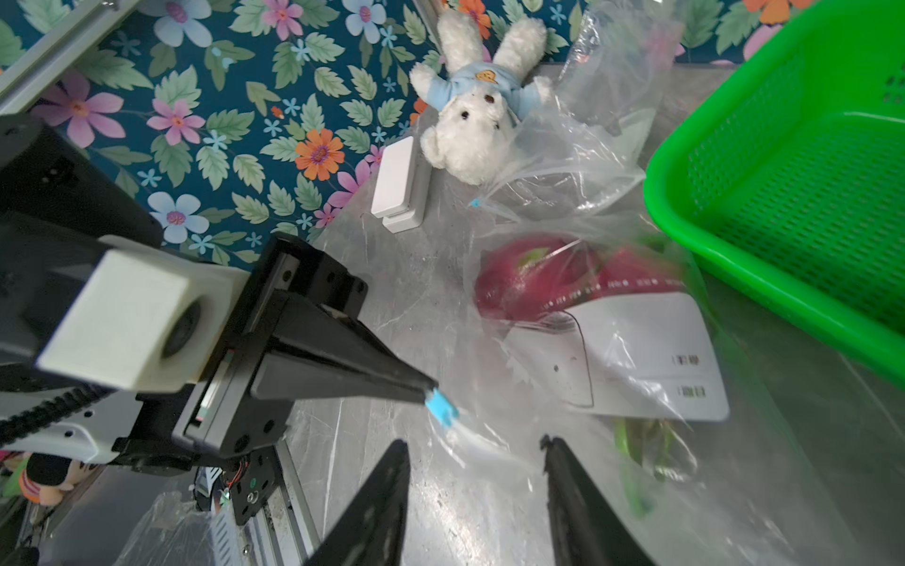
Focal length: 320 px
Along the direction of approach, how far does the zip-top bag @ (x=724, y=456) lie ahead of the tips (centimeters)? 9.3
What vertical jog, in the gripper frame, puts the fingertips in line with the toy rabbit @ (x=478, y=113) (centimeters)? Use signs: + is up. +8.1
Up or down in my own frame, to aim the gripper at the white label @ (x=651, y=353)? down
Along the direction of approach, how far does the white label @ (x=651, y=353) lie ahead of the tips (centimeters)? 9.1
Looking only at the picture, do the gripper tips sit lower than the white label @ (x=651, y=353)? yes
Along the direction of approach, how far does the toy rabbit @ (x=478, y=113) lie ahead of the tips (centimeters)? 40.3
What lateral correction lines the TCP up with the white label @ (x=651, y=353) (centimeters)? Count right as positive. +11.2
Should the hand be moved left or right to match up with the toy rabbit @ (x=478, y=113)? right
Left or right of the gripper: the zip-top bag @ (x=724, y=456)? right
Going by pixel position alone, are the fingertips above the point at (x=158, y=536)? yes
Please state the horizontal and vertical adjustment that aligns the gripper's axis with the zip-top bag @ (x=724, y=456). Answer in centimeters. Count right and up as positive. [+19.2, -12.8]
